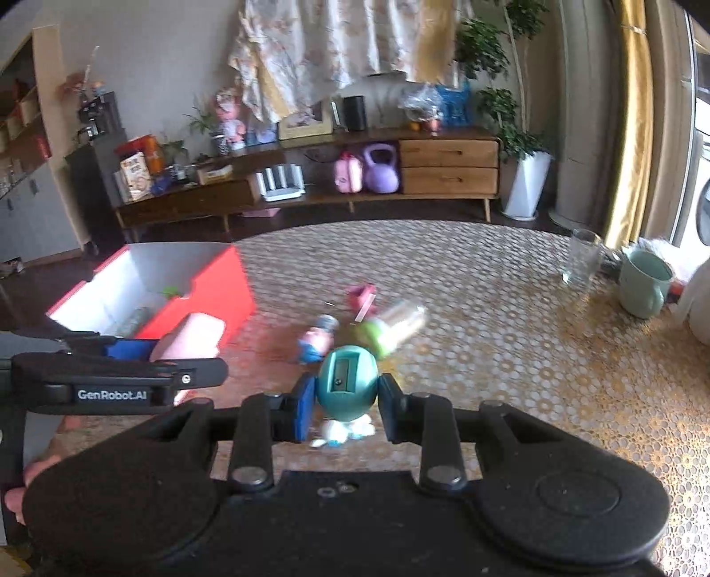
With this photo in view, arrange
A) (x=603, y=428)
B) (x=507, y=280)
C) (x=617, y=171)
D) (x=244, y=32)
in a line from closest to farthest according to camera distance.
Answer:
(x=603, y=428), (x=507, y=280), (x=617, y=171), (x=244, y=32)

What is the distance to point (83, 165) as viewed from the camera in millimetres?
1667

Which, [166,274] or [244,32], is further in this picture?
[244,32]

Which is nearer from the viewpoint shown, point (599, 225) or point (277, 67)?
point (599, 225)

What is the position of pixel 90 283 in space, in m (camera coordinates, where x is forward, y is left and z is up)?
(0.424, 0.430, 0.031)

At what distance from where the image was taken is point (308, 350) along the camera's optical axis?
347mm

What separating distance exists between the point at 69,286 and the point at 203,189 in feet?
4.39

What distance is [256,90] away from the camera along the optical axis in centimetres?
153.9

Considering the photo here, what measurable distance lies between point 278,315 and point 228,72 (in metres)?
1.91

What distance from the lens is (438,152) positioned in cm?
144.4

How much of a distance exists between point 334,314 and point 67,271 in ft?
9.31

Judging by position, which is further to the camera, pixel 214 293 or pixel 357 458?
pixel 214 293

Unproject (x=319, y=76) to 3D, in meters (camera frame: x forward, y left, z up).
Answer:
(1.481, 0.161, 1.221)

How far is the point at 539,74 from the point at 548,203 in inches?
30.44

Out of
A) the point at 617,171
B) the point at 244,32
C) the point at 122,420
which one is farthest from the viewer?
the point at 244,32

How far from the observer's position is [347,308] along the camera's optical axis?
0.44m

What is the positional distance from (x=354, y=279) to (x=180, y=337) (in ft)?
1.07

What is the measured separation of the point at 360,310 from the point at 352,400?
264 millimetres

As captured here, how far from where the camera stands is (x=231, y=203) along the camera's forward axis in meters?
1.78

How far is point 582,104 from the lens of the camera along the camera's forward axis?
1080mm

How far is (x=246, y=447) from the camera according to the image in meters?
0.07

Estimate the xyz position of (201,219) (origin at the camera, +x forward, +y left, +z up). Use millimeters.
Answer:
(2192, 1080, 599)

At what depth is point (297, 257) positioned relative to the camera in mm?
572
